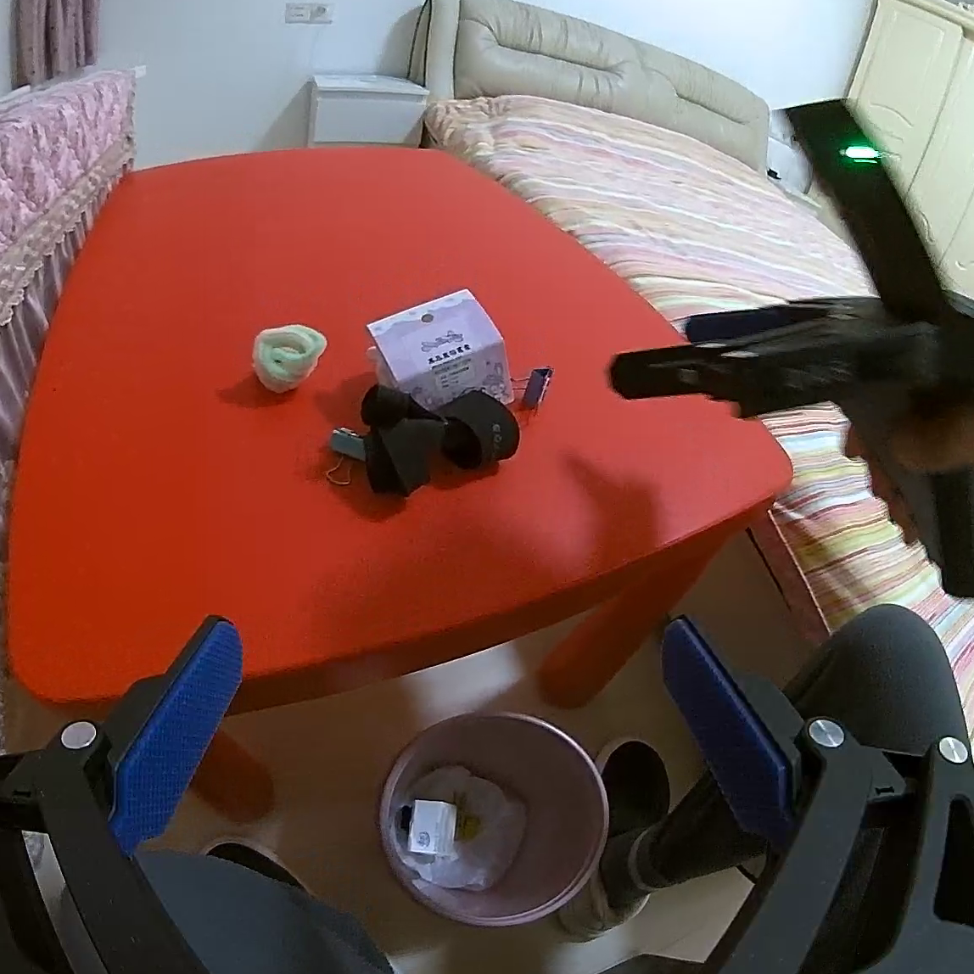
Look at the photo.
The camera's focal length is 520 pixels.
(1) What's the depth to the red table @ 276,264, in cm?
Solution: From the viewpoint of this photo, the red table @ 276,264 is 40.2 centimetres away.
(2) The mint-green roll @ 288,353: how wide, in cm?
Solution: The mint-green roll @ 288,353 measures 4.2 centimetres across.
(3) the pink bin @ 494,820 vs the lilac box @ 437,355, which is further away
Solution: For the pink bin @ 494,820 versus the lilac box @ 437,355, the deeper object is the pink bin.
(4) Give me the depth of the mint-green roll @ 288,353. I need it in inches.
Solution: In camera coordinates, the mint-green roll @ 288,353 has a depth of 11.1 inches.
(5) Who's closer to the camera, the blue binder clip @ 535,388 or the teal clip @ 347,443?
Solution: For the blue binder clip @ 535,388 versus the teal clip @ 347,443, closer to the camera is the teal clip.
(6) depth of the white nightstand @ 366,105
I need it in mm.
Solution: The camera sees the white nightstand @ 366,105 at a depth of 1284 millimetres.
